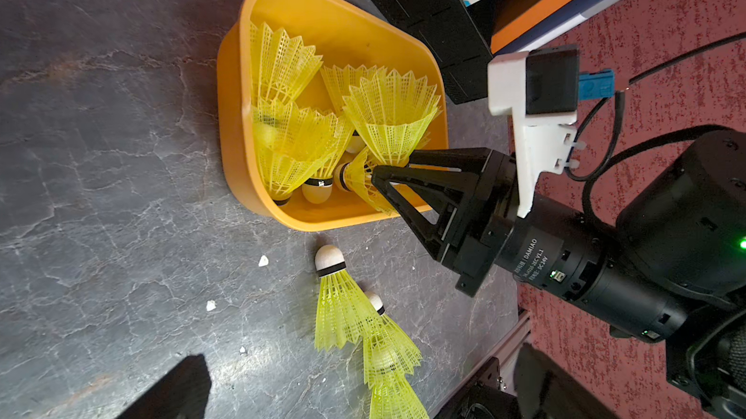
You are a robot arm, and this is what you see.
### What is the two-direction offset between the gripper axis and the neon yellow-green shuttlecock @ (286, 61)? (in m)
0.054 metres left; 0.060 metres up

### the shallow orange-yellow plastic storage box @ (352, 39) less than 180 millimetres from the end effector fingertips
no

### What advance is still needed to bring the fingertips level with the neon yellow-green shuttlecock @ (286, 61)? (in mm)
178 millimetres

